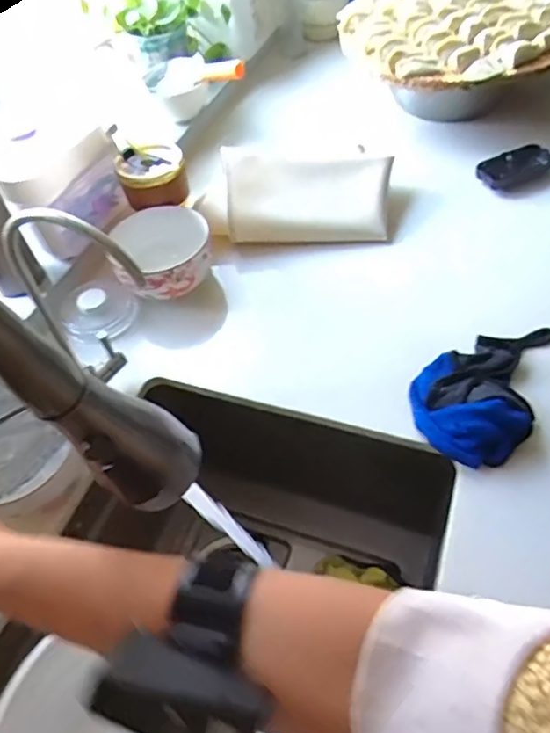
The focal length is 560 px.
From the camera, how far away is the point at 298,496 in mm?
740

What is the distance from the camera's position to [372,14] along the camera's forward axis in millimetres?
866

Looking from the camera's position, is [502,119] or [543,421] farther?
[502,119]

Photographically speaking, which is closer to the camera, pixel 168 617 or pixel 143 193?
pixel 168 617

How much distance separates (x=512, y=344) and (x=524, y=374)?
0.04 meters

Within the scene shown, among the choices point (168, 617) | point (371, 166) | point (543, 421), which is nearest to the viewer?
point (168, 617)

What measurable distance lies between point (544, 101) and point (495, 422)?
0.59m

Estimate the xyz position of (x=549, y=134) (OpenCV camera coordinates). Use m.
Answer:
(0.426, -0.359, 0.836)

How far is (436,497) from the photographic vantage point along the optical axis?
26.14 inches

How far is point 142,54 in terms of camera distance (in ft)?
3.02

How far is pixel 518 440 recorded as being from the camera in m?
0.52

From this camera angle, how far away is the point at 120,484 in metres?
0.29

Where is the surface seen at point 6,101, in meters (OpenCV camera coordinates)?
(-0.358, -0.353, 0.739)

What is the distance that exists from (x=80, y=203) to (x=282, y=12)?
0.64m

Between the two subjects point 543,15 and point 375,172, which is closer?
point 375,172

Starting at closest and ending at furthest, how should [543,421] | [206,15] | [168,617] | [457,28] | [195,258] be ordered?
[168,617] < [543,421] < [195,258] < [457,28] < [206,15]

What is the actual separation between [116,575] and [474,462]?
1.161 feet

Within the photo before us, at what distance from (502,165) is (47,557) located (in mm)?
750

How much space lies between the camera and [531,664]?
0.677ft

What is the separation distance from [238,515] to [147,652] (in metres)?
0.51

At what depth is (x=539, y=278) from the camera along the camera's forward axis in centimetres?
90.1

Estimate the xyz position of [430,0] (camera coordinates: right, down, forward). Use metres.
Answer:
(0.254, -0.599, 0.880)

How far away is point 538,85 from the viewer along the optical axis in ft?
2.57
